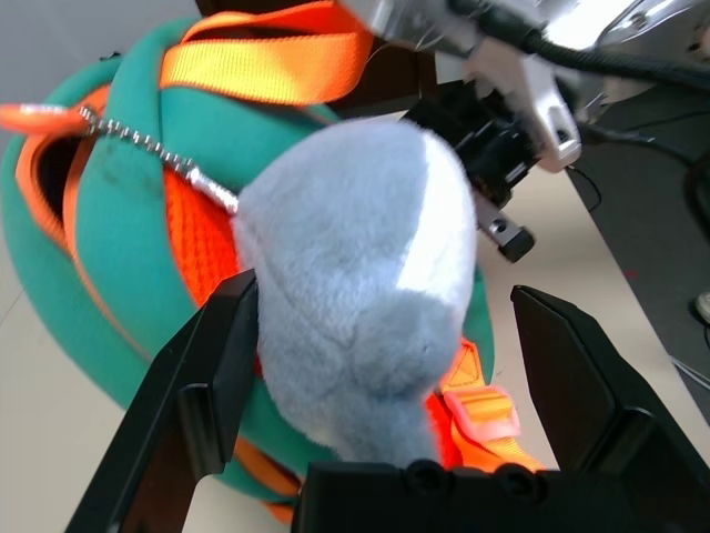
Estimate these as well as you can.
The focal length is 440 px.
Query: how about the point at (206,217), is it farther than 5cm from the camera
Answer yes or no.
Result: yes
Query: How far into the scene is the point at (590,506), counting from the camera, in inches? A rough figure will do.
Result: 2in
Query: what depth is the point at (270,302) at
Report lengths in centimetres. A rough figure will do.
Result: 11cm
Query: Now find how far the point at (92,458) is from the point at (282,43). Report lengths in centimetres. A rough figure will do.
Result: 34cm
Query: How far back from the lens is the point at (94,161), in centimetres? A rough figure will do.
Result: 12cm
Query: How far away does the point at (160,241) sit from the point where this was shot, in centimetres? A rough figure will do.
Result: 12cm
